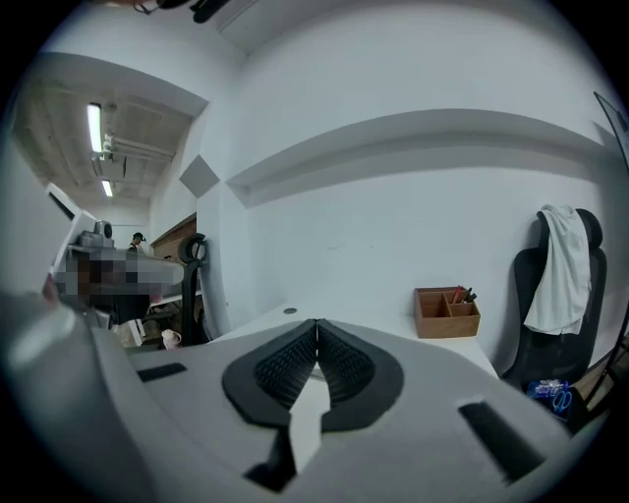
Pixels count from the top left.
I need to know: is point (246, 260) nearer the camera than point (443, 263) is? (Y/N) N.
I need to know: is point (312, 182) nearer the camera than point (227, 200) is? (Y/N) Y.
I need to know: is point (446, 317) nearer the camera than point (189, 156) is? (Y/N) Y.
